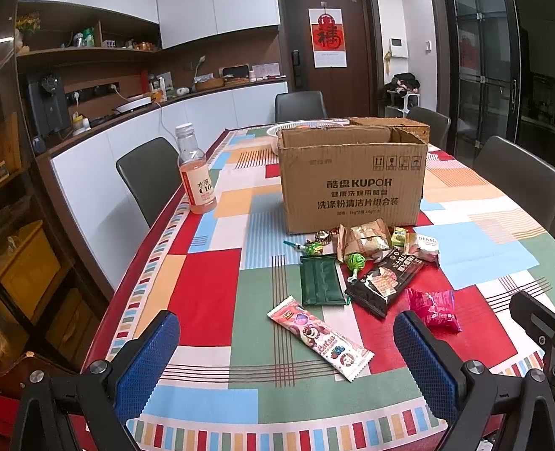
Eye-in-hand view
Input: what depth is point (439,132) at
Output: Approximately 841 mm
Input: Find the distance between point (351,389) and the camera.
Output: Approximately 210 mm
Input: What is the distance between the camera and point (296,344)?
Output: Approximately 266 mm
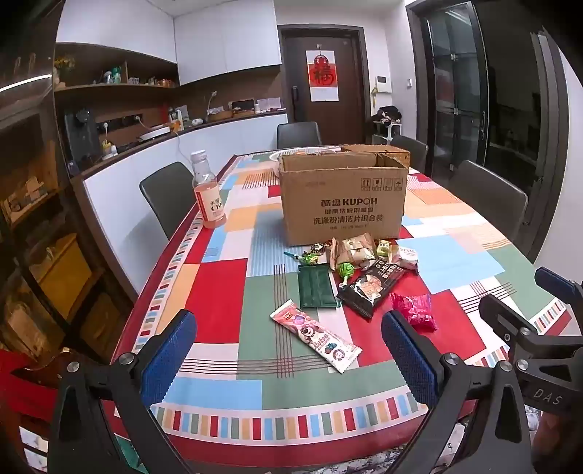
Input: what depth is point (394,322) at
Output: Approximately 96 mm
Input: Find the distance between point (148,91) and the camera.
Output: Approximately 1367 mm
Input: What is the distance between the camera and point (195,114)?
Output: Approximately 2009 mm
